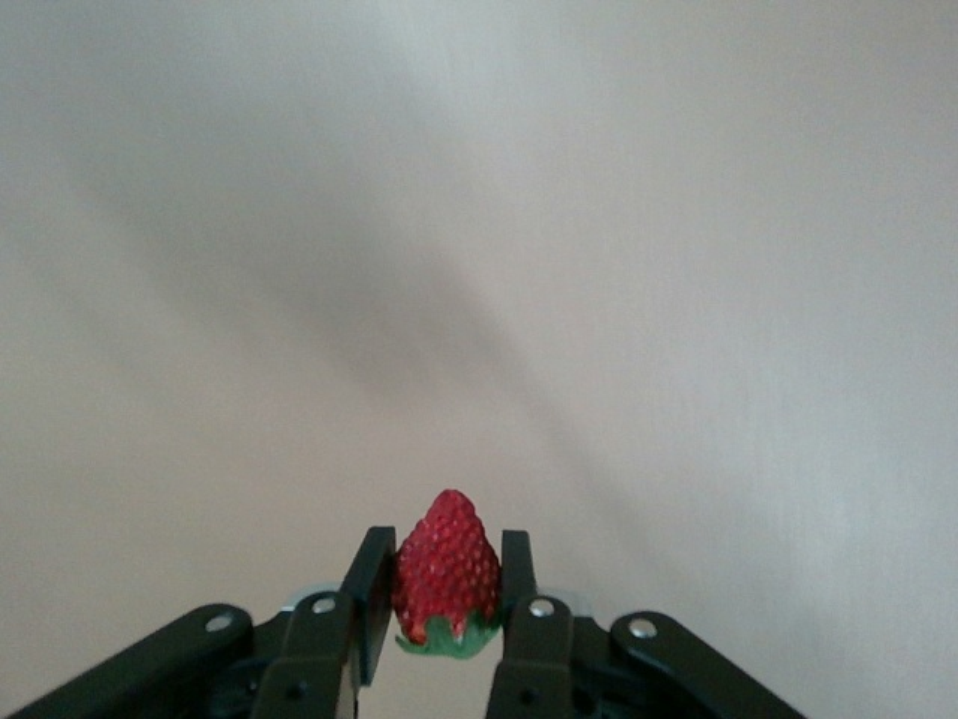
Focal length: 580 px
Prompt: wondering how long the strawberry is
a. 3.9 centimetres
b. 6.7 centimetres
Response: a.

Prompt: What width must the gripper clear to close on the strawberry?
a. 4.3 centimetres
b. 2.5 centimetres
Response: b.

Prompt: What depth does the camera see the strawberry at?
a. 24.7 centimetres
b. 13.4 centimetres
c. 7.3 centimetres
Response: b.

